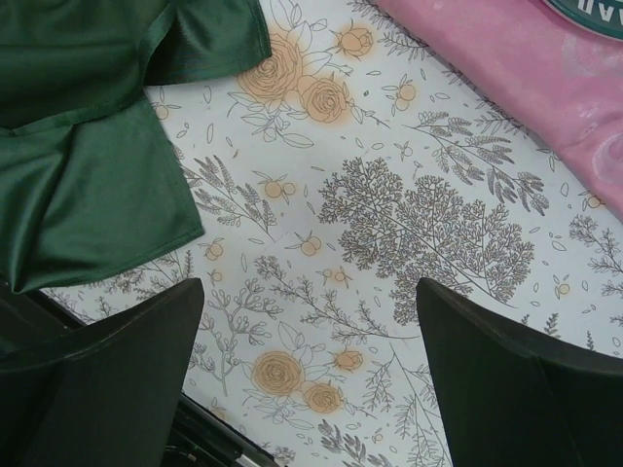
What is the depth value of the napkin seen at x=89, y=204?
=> The depth is 0.27 m.
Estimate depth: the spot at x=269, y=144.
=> It's 0.25 m away.
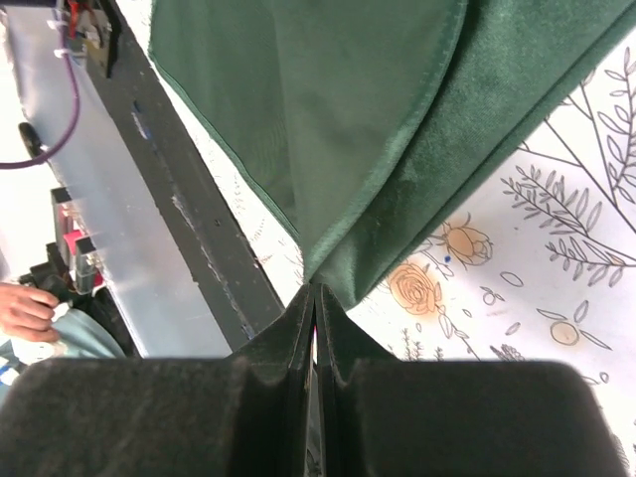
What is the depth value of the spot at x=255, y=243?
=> The depth is 0.28 m.
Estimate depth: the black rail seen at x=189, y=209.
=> It's 0.34 m away.
